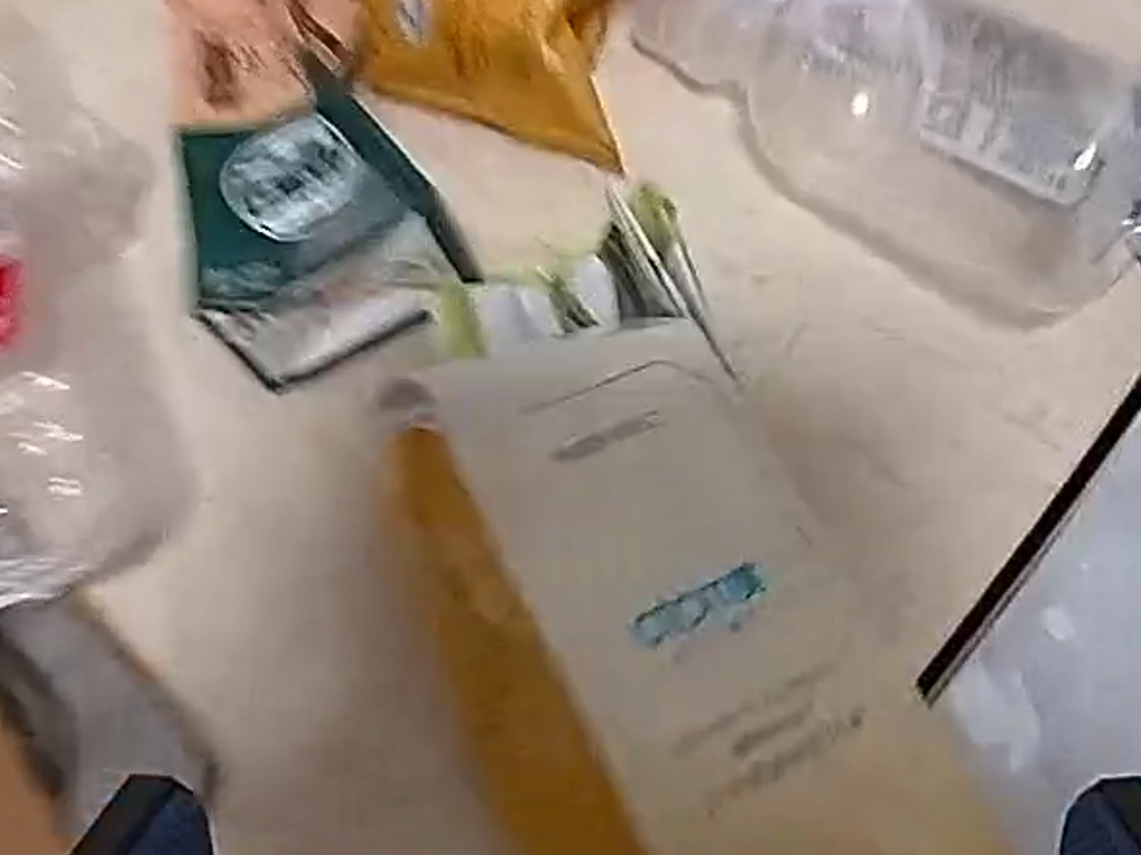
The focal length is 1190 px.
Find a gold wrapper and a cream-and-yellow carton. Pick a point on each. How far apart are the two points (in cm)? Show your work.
Gold wrapper: at (501, 4), depth ≈ 22.7 cm
Cream-and-yellow carton: at (704, 712), depth ≈ 16.6 cm
Gap in the image plane ≈ 13.3 cm
Depth gap = 22.7 - 16.6 = 6.1 cm
Total distance = √(gap in the image plane² + depth gap²) = √(13.3² + 6.1²) = 14.6 cm
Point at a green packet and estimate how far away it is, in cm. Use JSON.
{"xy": [291, 219], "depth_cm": 21.1}
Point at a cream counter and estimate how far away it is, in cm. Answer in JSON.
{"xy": [877, 403], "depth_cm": 23.4}
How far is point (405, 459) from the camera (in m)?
0.191
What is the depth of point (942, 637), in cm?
21.3
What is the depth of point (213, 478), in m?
0.226
